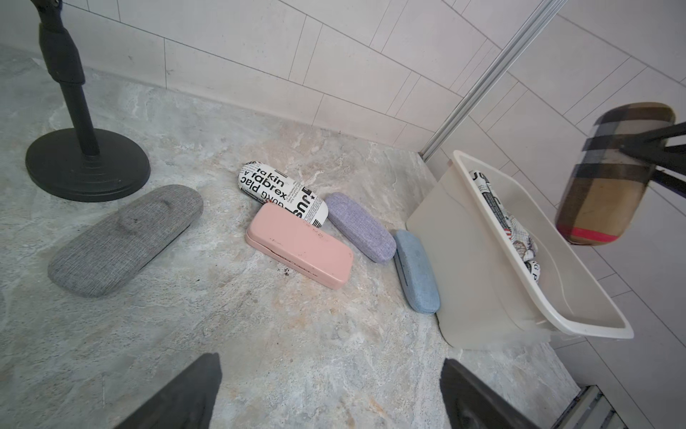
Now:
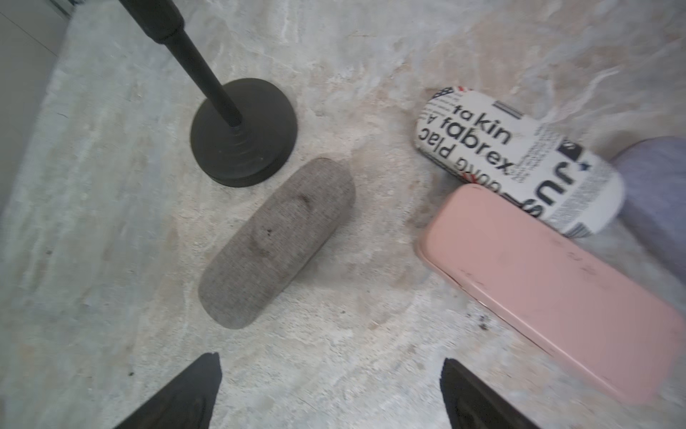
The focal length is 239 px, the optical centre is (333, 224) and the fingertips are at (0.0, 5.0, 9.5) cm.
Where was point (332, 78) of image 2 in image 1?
[178, 146]
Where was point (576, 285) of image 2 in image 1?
[317, 241]
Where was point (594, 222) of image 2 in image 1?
[320, 219]
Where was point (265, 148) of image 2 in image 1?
[122, 174]
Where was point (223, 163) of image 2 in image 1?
[74, 179]
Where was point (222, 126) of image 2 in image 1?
[77, 153]
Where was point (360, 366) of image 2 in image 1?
[214, 311]
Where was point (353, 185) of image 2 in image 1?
[201, 202]
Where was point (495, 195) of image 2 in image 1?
[281, 207]
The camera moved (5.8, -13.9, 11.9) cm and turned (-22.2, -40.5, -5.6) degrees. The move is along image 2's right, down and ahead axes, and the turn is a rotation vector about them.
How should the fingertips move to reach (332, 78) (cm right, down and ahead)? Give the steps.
Match in image 1: (178, 146)
Lens distortion: small
With the camera's turn undone = (178, 146) rotated by (22.2, 40.5, 5.6) degrees = (368, 37)
Shift in y = 37 - 78 = -41 px
Pixels from centre = 37 - 224 = -187 px
Depth = (focal length · move down - pixels from centre · move ahead) / shift = (239 · (-13.9) - (-187) · 11.9) / (-41) = (-3322.1 - (-2225.3)) / (-41) = -1096.8 / (-41) = 26.8 cm
Right of the camera ≈ -0.2 cm
Down from the camera ≈ -15.3 cm
Offset = (right, down, depth) - fingertips = (-0.2, -15.3, 26.8) - (0.0, 5.0, 9.5) = (-0.2, -20.3, 17.3) cm
Between the fingers? no
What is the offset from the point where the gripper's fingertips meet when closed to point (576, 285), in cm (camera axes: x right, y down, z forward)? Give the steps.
Match in image 1: (317, 241)
Lens distortion: small
With the camera's turn undone = (317, 241) rotated by (22.2, 40.5, 5.6) degrees = (522, 142)
Shift in y = 142 - 285 = -143 px
Pixels from centre = 142 - 224 = -82 px
Depth = (focal length · move down - pixels from centre · move ahead) / shift = (239 · (-13.9) - (-82) · 11.9) / (-143) = (-3322.1 - (-975.8)) / (-143) = -2346.3 / (-143) = 16.4 cm
Right of the camera ≈ 16.7 cm
Down from the camera ≈ 3.8 cm
Offset = (right, down, depth) - fingertips = (16.7, 3.8, 16.4) - (0.0, 5.0, 9.5) = (16.7, -1.2, 6.9) cm
Between the fingers? no
